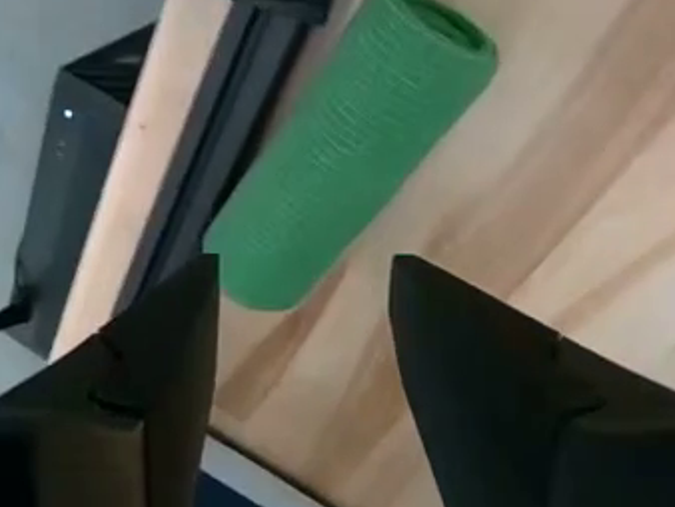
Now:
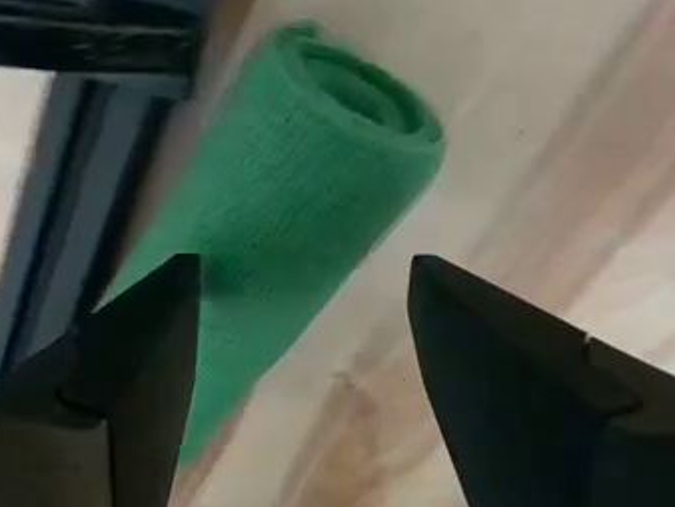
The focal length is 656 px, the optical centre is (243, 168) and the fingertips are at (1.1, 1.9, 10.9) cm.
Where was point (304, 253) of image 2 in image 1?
[389, 138]
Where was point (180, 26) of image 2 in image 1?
out of view
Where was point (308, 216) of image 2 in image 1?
[396, 109]
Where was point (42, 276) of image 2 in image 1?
[202, 160]
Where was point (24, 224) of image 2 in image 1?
[198, 114]
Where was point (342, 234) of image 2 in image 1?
[418, 124]
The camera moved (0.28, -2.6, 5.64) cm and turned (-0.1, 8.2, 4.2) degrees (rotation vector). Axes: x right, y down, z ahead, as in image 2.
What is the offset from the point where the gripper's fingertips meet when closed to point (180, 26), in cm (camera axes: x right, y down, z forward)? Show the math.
In image 1: out of view, so can't triangulate
Estimated depth ≈ 9.8 cm
Right of the camera = (x - centre x) * depth / focal length = (180 - 243) * 9.8 / 656 = -0.9 cm
Down from the camera = (y - centre y) * depth / focal length = (26 - 168) * 9.8 / 656 = -2.1 cm
Offset = (right, down, depth) - fingertips = (-0.9, -2.1, 9.8) - (1.1, 1.9, 10.9) = (-2.0, -4.0, -1.1) cm
Between the fingers? no
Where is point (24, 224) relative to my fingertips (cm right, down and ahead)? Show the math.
In image 1: (198, 114)
Lens distortion: small
With the camera's turn undone = (198, 114) rotated by (0.1, -8.2, -4.2) degrees = (98, 119)
Disparity in y = 119 - 224 = -105 px
Pixels from centre = 119 - 168 = -49 px
Depth = (focal length * move down - pixels from centre * move ahead) / disparity = (656 * (-2.6) - (-49) * 5.64) / (-105) = (-1705.6 - (-276.36)) / (-105) = -1429.24 / (-105) = 13.6 cm
Right of the camera = (x - centre x) * depth / focal length = (24 - 243) * 13.6 / 656 = -4.5 cm
Down from the camera = (y - centre y) * depth / focal length = (224 - 168) * 13.6 / 656 = 1.2 cm
Offset = (right, down, depth) - fingertips = (-4.5, 1.2, 13.6) - (1.1, 1.9, 10.9) = (-5.6, -0.7, 2.7) cm
Between the fingers? no
